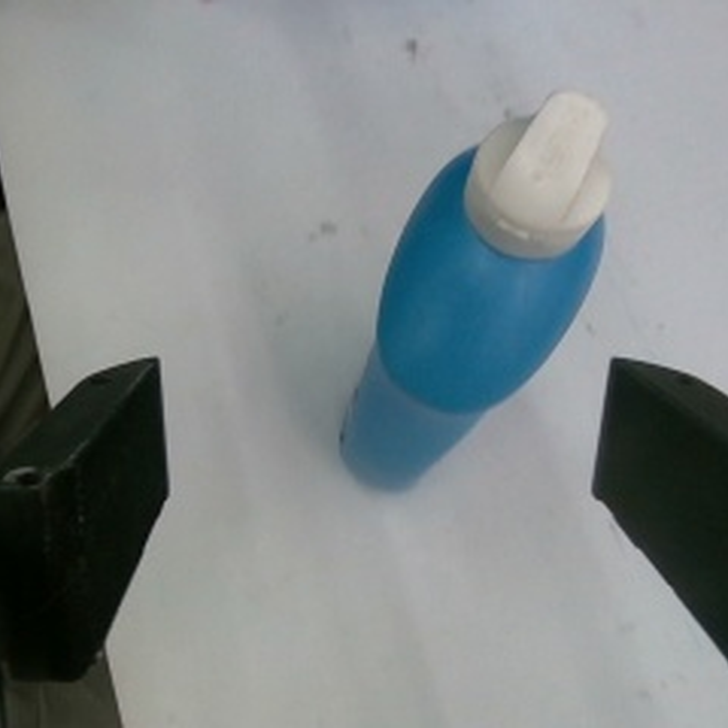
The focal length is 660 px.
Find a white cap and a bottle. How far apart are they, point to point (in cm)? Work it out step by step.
White cap: pixel (538, 189), depth ≈ 14.6 cm
Bottle: pixel (492, 265), depth ≈ 16.2 cm
Offset in the image plane ≈ 1.6 cm
Depth offset = 16.2 - 14.6 = 1.6 cm
Total distance = sqrt(offset in the image plane^2 + depth offset^2) = sqrt(1.6^2 + 1.6^2) = 2.3 cm
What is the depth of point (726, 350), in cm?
34.5
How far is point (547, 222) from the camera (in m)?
0.15
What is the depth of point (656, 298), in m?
0.35
